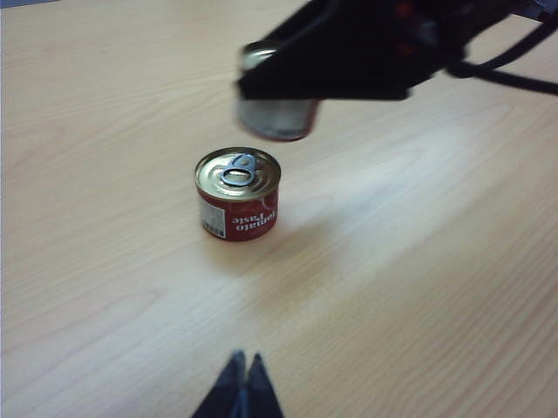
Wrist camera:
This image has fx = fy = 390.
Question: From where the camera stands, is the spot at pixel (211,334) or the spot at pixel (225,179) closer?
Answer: the spot at pixel (211,334)

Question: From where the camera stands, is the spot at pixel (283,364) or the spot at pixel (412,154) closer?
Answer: the spot at pixel (283,364)

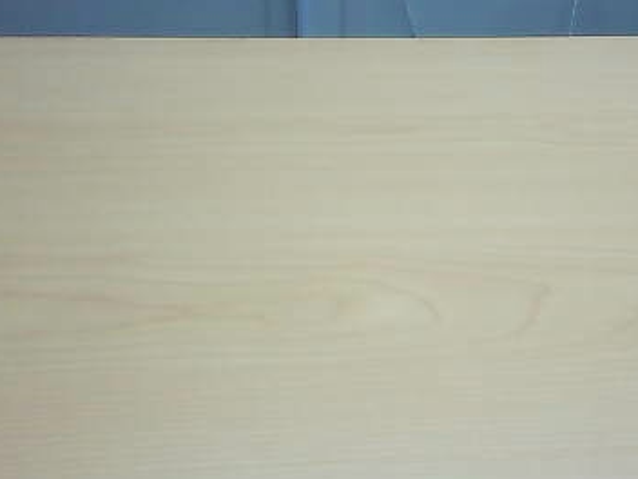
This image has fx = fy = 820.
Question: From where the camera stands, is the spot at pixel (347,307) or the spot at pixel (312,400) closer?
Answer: the spot at pixel (312,400)

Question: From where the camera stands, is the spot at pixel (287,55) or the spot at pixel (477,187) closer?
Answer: the spot at pixel (477,187)

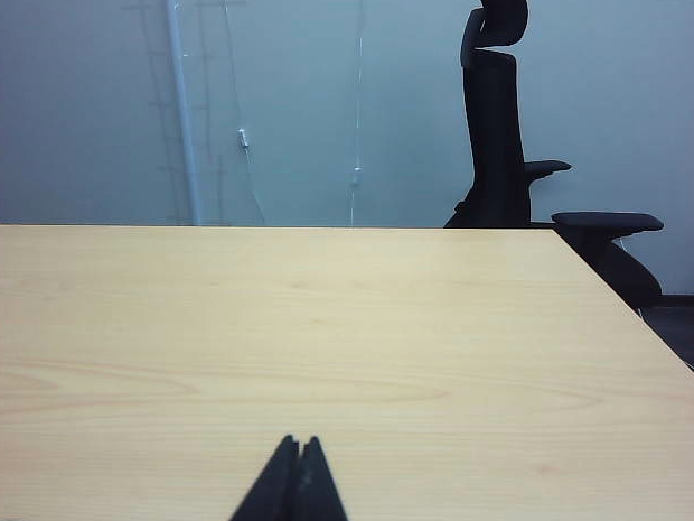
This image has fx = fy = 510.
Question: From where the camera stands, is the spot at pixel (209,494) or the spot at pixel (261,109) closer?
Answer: the spot at pixel (209,494)

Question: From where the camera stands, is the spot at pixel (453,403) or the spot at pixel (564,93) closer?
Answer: the spot at pixel (453,403)

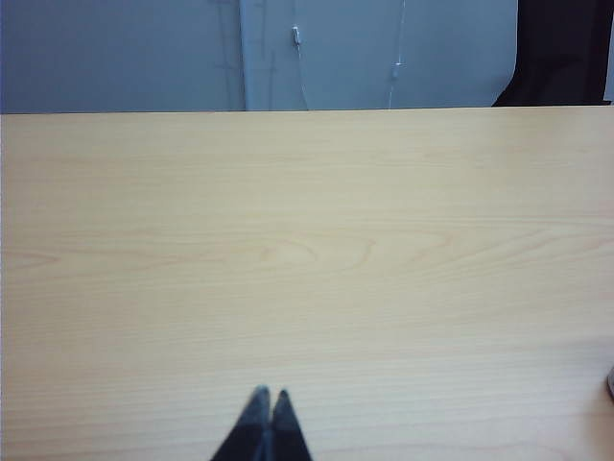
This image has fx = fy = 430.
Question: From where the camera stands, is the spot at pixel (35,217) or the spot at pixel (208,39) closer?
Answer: the spot at pixel (35,217)

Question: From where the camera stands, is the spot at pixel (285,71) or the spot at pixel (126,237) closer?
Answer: the spot at pixel (126,237)

